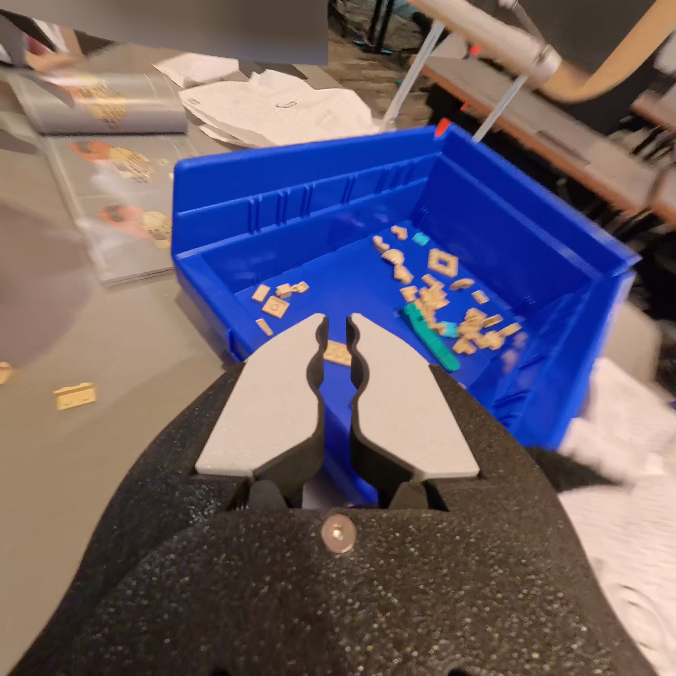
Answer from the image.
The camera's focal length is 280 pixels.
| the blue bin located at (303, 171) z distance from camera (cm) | 19.6 |
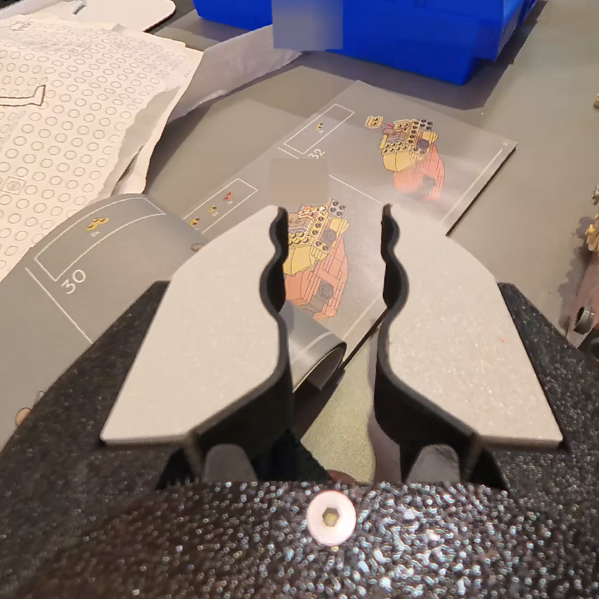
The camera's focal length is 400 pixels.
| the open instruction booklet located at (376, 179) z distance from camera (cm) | 22.9 |
